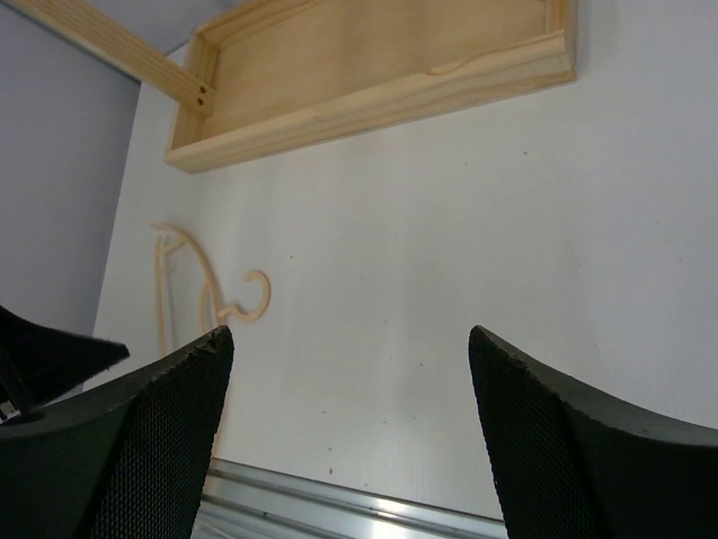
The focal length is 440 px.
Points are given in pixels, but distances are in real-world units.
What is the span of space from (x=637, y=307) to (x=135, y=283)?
70.5 cm

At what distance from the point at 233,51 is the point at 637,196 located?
639 millimetres

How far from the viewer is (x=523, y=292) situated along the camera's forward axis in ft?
1.221

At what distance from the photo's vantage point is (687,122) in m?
0.333

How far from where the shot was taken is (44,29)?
0.823 m

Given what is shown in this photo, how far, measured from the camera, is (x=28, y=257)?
76.8 centimetres

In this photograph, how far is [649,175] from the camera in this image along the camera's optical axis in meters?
0.338

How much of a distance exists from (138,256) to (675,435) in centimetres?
80.2

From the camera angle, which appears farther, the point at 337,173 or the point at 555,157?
the point at 337,173

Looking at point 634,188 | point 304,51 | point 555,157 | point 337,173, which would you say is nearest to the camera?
point 634,188

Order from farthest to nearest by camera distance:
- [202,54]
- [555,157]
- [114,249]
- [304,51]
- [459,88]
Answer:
[114,249] → [202,54] → [304,51] → [459,88] → [555,157]

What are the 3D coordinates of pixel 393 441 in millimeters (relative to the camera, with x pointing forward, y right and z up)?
(407, 32, -159)

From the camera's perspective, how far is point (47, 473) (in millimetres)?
60

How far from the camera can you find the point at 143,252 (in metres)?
0.738

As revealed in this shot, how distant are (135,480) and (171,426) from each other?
0.016 metres

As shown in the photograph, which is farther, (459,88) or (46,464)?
(459,88)

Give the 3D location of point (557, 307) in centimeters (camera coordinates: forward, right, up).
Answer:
(35.4, 16.0, -3.0)

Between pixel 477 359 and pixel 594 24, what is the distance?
0.395m

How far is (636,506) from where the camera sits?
0.060 metres

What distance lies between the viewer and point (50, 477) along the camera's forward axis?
0.199 feet

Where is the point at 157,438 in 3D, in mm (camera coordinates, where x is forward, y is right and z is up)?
(92, -43, -36)

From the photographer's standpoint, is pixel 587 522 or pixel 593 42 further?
pixel 593 42

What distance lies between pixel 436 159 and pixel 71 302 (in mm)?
736
